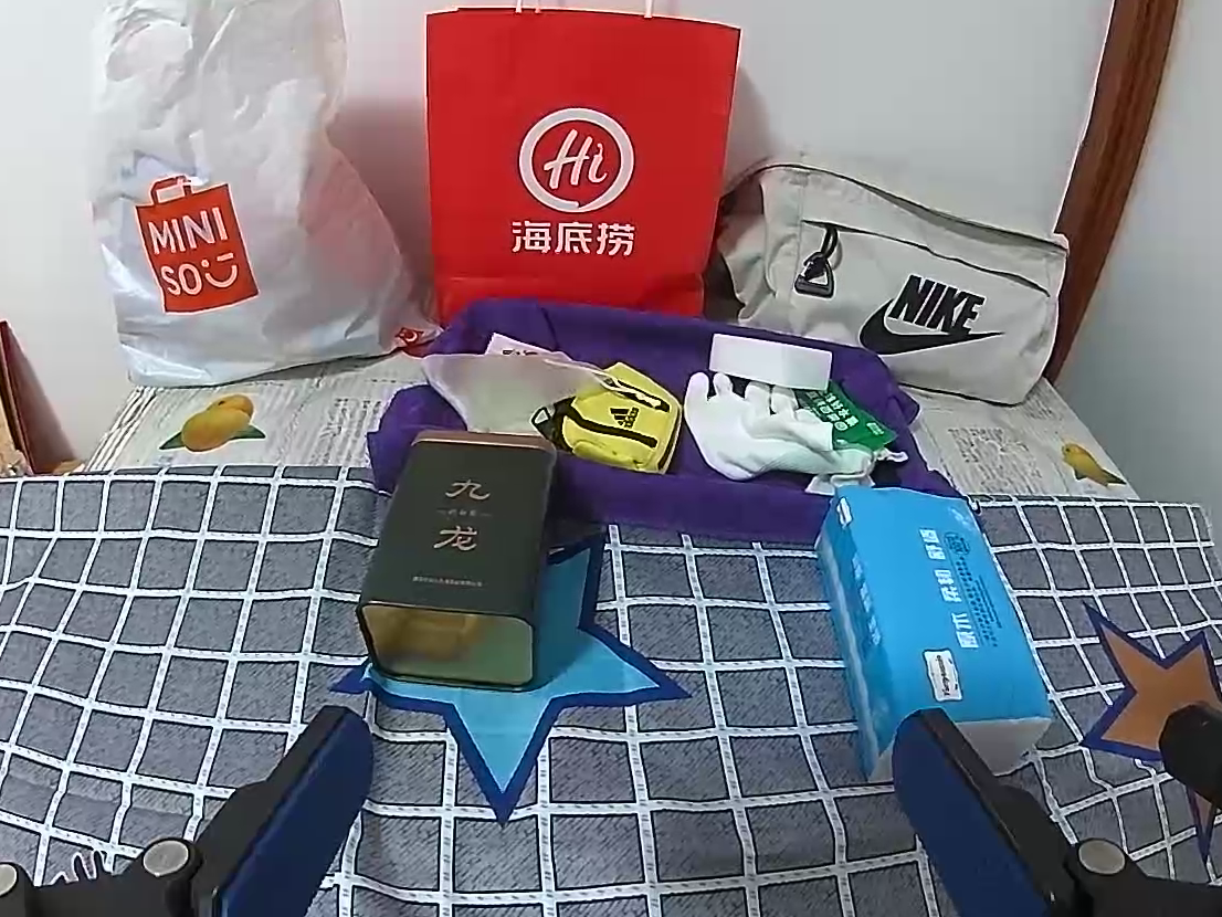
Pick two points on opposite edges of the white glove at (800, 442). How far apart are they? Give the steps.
True span ≈ 13.4 cm
Opposite edges: (685, 417), (874, 459)
Apparent span = √((874 − 685)² + (459 − 417)²) = 194 px
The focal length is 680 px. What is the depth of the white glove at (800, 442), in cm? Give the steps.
Distance = focal length × true span / apparent span = 680 × 13.4 / 194 = 47.0 cm
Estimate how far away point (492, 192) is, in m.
0.469
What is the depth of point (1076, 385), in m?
0.726
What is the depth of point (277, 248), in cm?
38.7
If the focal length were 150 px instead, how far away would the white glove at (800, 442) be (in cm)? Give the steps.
Distance = focal length × true span / apparent span = 150 × 13.4 / 194 = 10.4 cm
